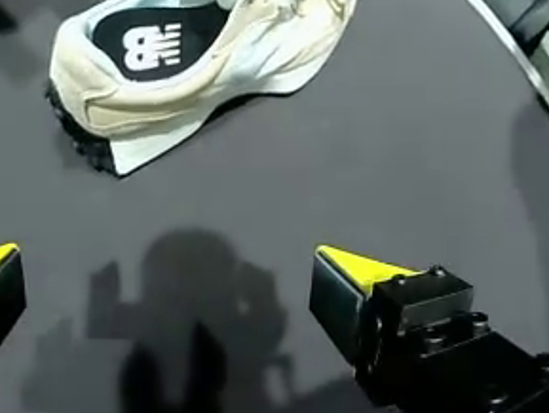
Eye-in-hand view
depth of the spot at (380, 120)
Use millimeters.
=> 349 millimeters
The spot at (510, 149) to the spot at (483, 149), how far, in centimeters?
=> 5 centimeters
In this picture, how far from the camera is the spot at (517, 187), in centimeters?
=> 38 centimeters
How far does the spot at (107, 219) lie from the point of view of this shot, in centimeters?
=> 27 centimeters
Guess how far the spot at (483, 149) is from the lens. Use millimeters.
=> 377 millimeters
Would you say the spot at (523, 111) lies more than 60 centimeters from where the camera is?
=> no
